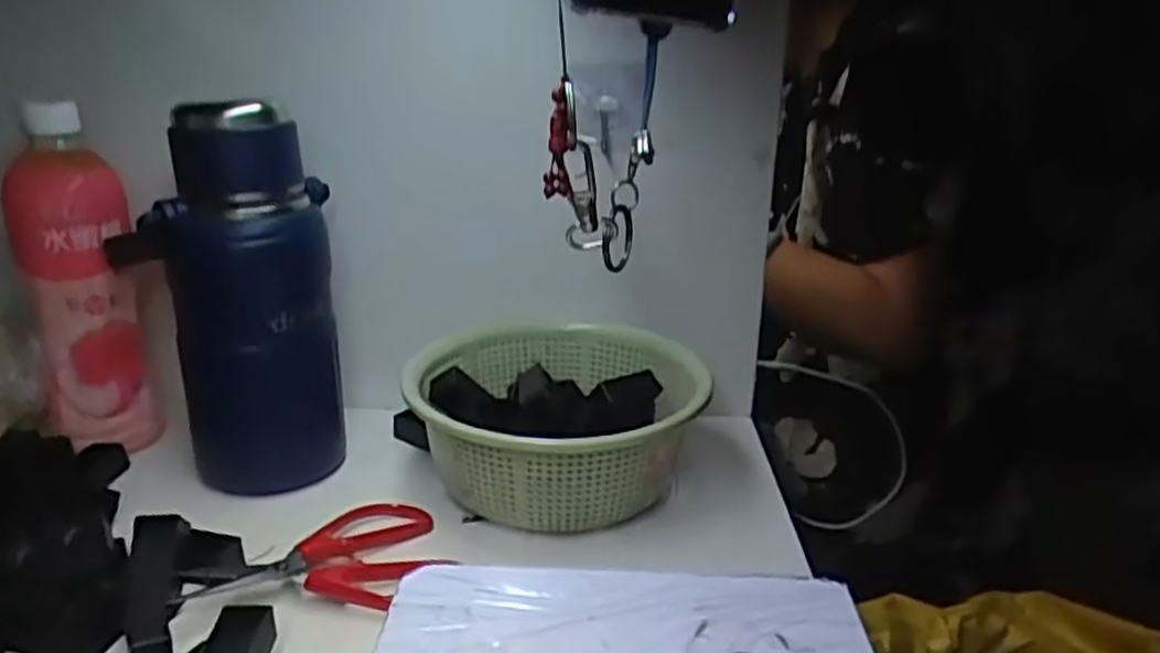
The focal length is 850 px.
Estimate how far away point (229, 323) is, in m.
0.459
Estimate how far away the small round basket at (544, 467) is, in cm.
51.1
